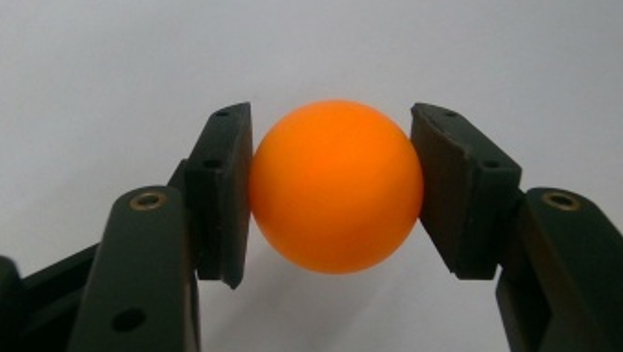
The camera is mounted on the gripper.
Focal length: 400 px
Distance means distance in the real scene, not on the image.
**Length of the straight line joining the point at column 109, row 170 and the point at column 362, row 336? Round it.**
4 inches

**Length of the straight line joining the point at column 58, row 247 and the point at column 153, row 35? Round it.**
4 inches

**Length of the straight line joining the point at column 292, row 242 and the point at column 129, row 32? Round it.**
5 inches

